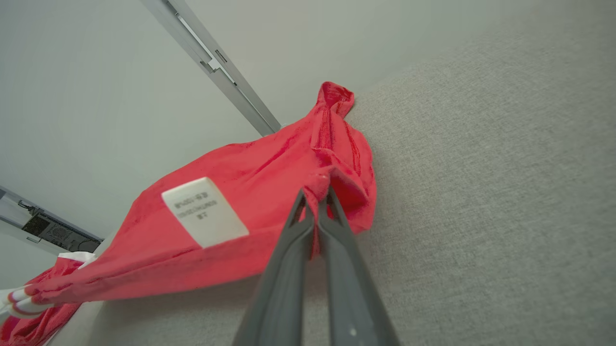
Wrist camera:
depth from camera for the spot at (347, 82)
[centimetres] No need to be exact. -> 63 cm.
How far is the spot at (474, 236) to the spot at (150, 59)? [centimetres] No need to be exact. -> 75 cm.
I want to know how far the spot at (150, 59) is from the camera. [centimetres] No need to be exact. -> 59 cm.
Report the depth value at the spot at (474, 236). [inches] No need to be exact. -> 5 in.
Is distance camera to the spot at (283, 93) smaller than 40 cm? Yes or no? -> No.
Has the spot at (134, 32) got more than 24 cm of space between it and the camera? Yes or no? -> Yes.
